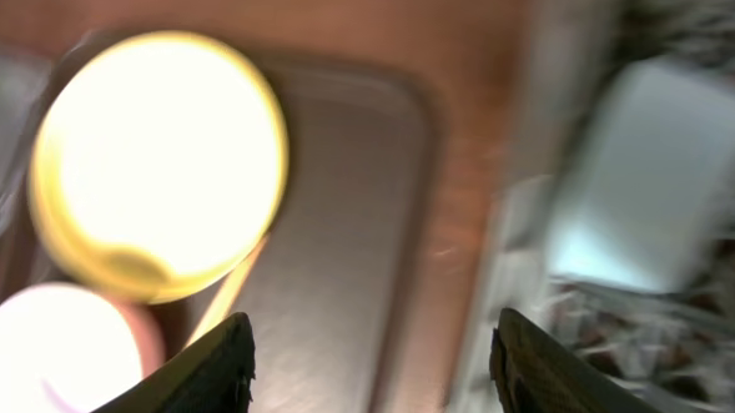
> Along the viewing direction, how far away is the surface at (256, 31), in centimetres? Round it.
approx. 30 cm
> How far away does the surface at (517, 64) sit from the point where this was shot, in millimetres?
approx. 288 mm
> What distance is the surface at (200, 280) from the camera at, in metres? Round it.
approx. 0.29 m
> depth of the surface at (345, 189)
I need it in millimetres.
approx. 293 mm
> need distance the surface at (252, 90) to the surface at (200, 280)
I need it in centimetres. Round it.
approx. 14 cm
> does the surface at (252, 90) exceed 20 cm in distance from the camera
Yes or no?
yes
